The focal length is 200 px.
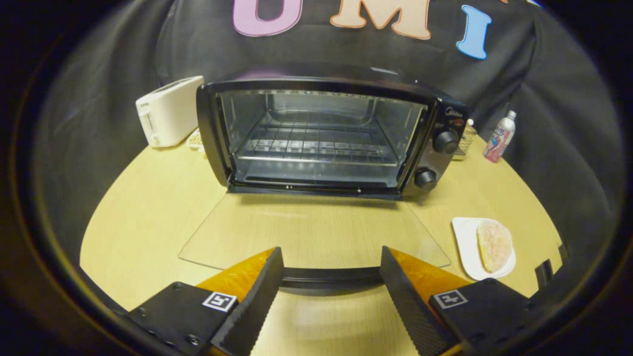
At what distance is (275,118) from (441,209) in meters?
0.383

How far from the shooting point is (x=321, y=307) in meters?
0.179

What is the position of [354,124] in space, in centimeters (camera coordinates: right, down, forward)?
(8.1, -13.1, 40.9)

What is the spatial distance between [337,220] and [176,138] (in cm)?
42.6

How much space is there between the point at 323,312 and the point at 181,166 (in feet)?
1.280

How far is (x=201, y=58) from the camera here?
528mm

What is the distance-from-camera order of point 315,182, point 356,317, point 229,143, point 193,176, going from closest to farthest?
point 356,317 → point 229,143 → point 315,182 → point 193,176

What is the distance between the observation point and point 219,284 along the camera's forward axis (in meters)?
0.086

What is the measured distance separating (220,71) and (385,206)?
74.1cm

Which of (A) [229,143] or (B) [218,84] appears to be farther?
(A) [229,143]

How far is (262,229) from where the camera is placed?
0.256 metres

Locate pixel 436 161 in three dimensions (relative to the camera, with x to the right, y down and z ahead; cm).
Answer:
(16.9, -2.6, 24.5)

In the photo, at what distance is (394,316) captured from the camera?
6.62 inches

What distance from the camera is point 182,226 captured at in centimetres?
24.6

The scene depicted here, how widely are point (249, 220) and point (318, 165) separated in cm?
13.4

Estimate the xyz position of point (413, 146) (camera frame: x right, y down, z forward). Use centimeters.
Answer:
(12.6, -4.7, 23.7)

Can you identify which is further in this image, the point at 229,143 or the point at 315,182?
the point at 315,182

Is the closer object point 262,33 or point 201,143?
point 201,143

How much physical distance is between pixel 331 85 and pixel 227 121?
134 millimetres

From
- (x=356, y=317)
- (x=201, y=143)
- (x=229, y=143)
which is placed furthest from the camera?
(x=201, y=143)

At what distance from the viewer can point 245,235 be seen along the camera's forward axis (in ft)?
0.805

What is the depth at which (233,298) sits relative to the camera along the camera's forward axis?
0.069m

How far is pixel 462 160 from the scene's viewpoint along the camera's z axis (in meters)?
0.445
